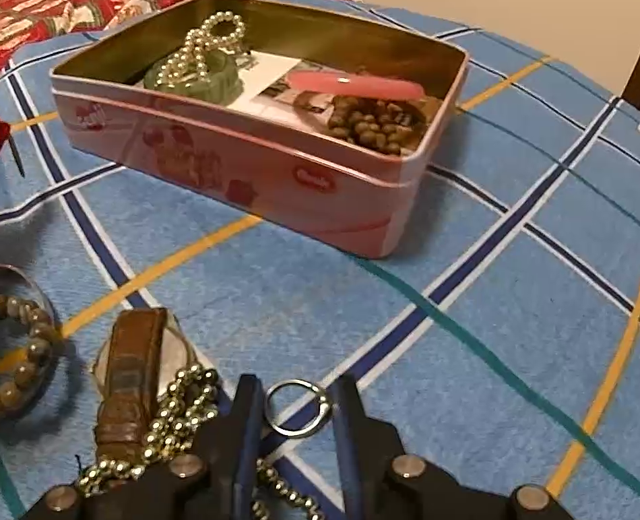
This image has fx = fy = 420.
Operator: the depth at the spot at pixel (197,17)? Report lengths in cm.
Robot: 26.2 centimetres
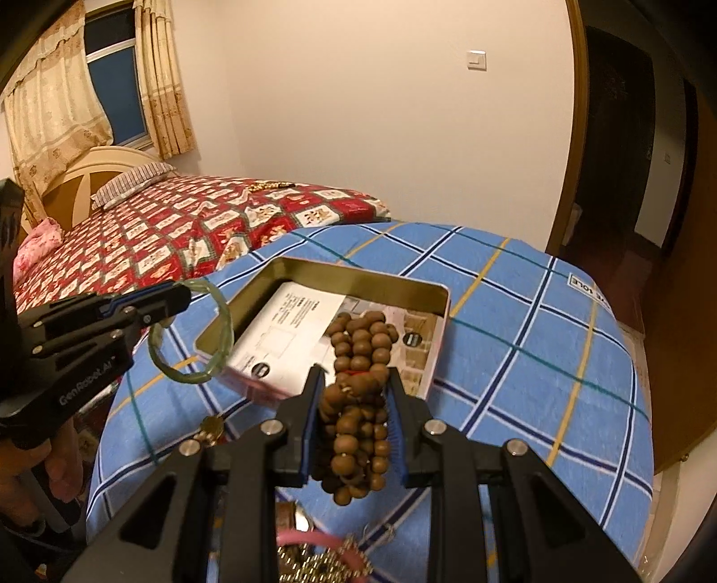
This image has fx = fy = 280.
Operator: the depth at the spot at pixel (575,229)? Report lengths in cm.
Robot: 141.5 centimetres
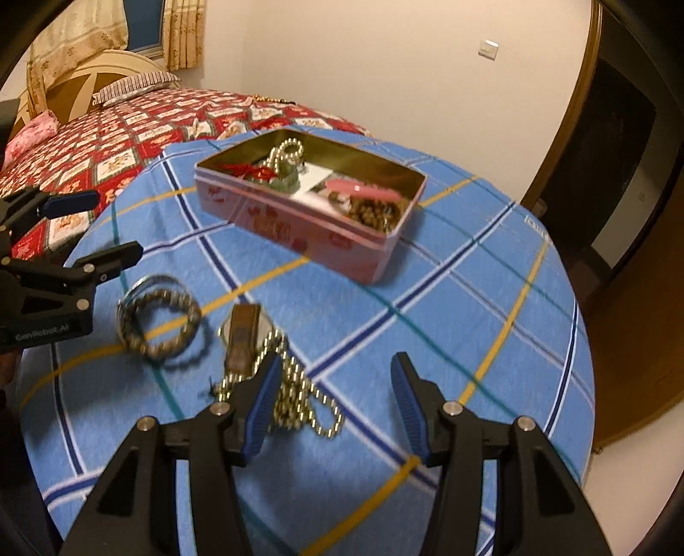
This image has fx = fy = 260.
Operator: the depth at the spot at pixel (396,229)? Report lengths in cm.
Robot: 17.3 centimetres
